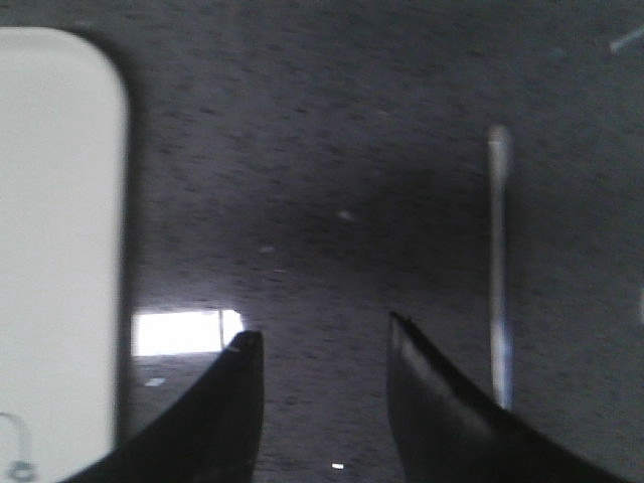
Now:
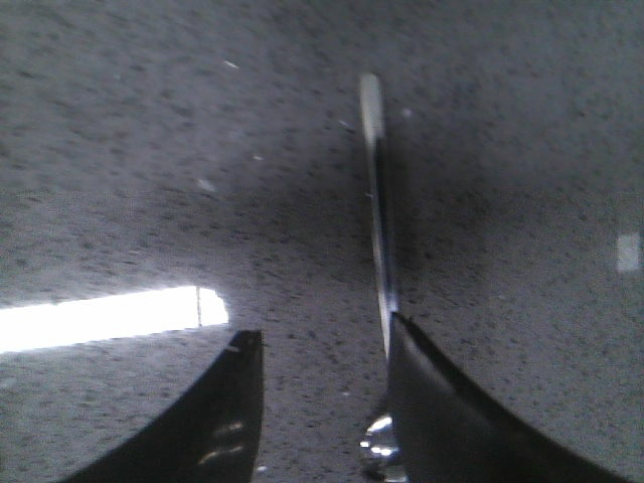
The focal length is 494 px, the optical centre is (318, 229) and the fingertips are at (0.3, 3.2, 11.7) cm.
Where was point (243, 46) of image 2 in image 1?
[393, 97]
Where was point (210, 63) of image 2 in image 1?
[360, 109]
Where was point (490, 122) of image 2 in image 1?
[601, 173]
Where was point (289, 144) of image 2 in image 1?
[422, 183]
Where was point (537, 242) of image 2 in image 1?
out of view
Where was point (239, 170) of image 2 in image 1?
[377, 204]
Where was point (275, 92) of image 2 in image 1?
[415, 137]
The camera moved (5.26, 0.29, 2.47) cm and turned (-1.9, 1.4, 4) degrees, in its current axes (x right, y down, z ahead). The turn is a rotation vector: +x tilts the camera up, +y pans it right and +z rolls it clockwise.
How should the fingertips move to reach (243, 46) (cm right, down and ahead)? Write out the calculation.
In image 1: (393, 97)
Lens distortion: small
Corrected for the turn = (393, 97) rotated by (1.9, -1.4, -4) degrees = (371, 75)
Parallax in x = 371 − 243 = 128 px
Pixels from centre = 371 − 318 = 53 px
Depth = (focal length × move right − pixels from centre × move ahead) / parallax = (494 × 5.26 − 53 × 2.47) / 128 = (2598.44 − 130.91) / 128 = 2467.53 / 128 = 19.3 cm
Right of the camera = (x − centre x) × depth / focal length = (243 − 318) × 19.3 / 494 = -2.9 cm
Down from the camera = (y − centre y) × depth / focal length = (46 − 229) × 19.3 / 494 = -7.1 cm
From the fingertips = (right, down, depth) − fingertips = (-2.9, -7.1, 19.3) − (0.3, 3.2, 11.7) = (-3.2, -10.3, 7.6) cm
Would closing now pinch that exact spot? no
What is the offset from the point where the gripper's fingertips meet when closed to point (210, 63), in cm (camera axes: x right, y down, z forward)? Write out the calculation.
In image 1: (360, 109)
Lens distortion: small
Corrected for the turn = (360, 109) rotated by (1.9, -1.4, -4) degrees = (339, 89)
Parallax in x = 339 − 210 = 129 px
Pixels from centre = 339 − 318 = 21 px
Depth = (focal length × move right − pixels from centre × move ahead) / parallax = (494 × 5.26 − 21 × 2.47) / 129 = (2598.44 − 51.87) / 129 = 2546.57 / 129 = 19.7 cm
Right of the camera = (x − centre x) × depth / focal length = (210 − 318) × 19.7 / 494 = -4.3 cm
Down from the camera = (y − centre y) × depth / focal length = (63 − 229) × 19.7 / 494 = -6.6 cm
From the fingertips = (right, down, depth) − fingertips = (-4.3, -6.6, 19.7) − (0.3, 3.2, 11.7) = (-4.6, -9.8, 8.0) cm
Would closing now pinch that exact spot? no
